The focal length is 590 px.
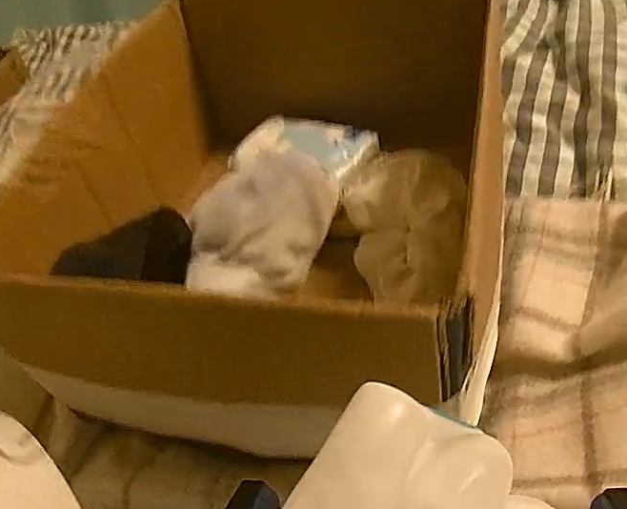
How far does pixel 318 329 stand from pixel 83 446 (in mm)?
178

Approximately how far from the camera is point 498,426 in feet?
0.691

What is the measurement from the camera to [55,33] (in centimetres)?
68.2

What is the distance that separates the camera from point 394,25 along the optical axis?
0.970ft

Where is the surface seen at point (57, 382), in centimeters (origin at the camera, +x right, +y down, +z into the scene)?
(-10.2, 4.6, 21.2)

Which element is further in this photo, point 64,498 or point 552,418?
point 552,418

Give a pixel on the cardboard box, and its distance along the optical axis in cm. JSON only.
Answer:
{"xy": [207, 329], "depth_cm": 15.0}

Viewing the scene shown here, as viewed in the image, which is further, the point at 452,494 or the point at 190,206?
the point at 190,206

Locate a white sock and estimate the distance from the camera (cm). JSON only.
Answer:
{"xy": [264, 231], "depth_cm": 24.3}

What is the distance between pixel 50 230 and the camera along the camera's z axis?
0.242 meters

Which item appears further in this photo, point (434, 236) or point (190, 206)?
point (190, 206)

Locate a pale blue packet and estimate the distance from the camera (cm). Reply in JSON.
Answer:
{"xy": [330, 145], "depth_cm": 31.7}

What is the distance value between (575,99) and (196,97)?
23.2 centimetres

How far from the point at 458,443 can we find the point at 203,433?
137mm

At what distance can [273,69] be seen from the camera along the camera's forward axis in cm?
33.6

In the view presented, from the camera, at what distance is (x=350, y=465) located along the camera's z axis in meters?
0.082

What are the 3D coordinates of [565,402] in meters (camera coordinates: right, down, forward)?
(0.096, 0.056, 0.206)

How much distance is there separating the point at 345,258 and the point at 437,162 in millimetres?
63

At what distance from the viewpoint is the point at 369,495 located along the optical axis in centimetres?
8.0

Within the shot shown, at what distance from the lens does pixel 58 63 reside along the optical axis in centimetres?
45.0
